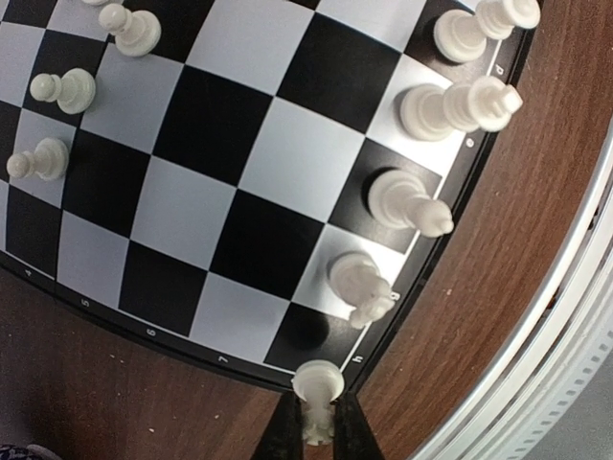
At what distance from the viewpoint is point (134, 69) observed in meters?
0.085

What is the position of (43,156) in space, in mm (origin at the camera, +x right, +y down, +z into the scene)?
(-93, -28, 81)

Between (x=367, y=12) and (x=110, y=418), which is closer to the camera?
(x=367, y=12)

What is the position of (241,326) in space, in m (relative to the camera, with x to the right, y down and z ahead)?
(-0.028, 0.033, 0.117)

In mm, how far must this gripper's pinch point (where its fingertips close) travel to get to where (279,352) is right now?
34

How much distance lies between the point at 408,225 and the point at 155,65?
0.322 ft

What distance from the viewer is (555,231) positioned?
138 millimetres

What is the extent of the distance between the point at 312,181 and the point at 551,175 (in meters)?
0.120

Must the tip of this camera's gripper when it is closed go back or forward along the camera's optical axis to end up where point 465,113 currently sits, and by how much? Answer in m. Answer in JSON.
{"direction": "back", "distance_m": 0.024}

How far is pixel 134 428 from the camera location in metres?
0.154

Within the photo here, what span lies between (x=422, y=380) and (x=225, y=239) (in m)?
0.129

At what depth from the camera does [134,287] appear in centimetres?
10.9

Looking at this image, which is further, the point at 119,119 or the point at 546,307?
the point at 546,307

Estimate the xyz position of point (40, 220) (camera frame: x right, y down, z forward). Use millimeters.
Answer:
(-109, -7, 96)

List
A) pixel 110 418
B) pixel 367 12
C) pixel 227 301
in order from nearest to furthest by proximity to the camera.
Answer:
pixel 367 12 → pixel 227 301 → pixel 110 418

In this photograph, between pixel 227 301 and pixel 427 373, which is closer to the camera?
pixel 227 301

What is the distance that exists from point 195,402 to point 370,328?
10.3 cm

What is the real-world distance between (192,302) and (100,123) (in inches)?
2.87

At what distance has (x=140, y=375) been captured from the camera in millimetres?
141

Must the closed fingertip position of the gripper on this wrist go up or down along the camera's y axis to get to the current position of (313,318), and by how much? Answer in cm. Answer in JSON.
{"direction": "up", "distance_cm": 2.3}

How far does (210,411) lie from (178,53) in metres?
0.167

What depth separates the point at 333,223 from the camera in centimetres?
10.8

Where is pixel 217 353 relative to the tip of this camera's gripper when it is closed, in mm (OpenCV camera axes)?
(-40, -7, 28)

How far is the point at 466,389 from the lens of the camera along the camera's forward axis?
0.543 feet

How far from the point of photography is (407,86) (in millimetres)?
95

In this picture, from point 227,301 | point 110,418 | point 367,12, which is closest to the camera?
point 367,12

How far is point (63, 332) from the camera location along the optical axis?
0.130 metres
